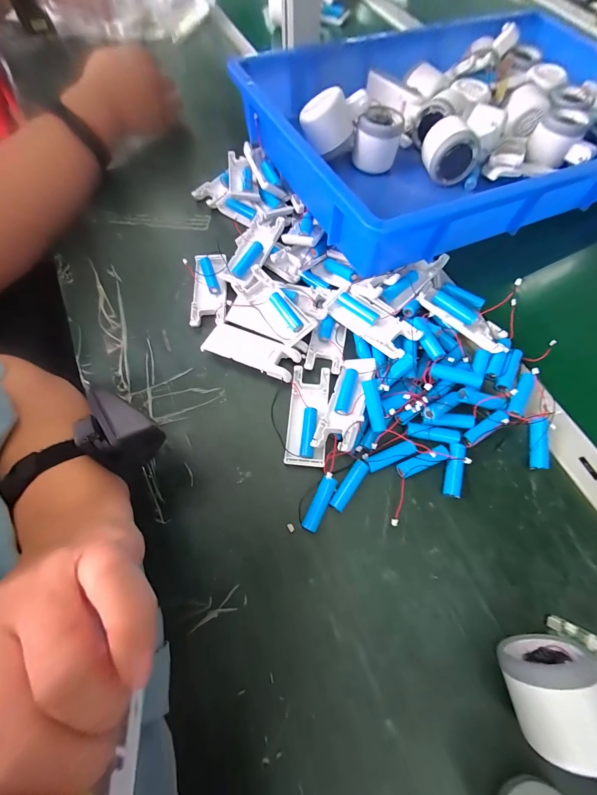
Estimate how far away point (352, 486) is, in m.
0.284
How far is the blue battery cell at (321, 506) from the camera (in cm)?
28.3
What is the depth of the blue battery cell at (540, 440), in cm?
29.3
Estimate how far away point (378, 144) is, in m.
0.383
